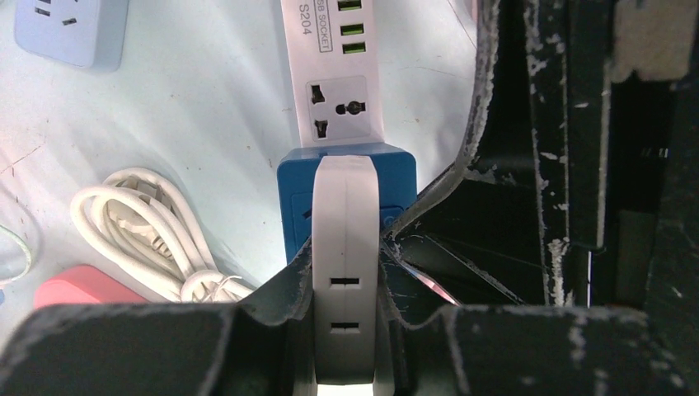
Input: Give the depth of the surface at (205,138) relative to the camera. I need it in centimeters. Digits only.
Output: 23.5
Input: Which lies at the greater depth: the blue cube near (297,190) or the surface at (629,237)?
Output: blue cube near (297,190)
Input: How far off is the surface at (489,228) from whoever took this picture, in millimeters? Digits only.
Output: 101
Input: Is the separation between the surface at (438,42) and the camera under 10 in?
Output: yes
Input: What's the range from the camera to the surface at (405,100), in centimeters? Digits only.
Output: 22.9
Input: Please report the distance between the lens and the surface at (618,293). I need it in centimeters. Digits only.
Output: 8.0
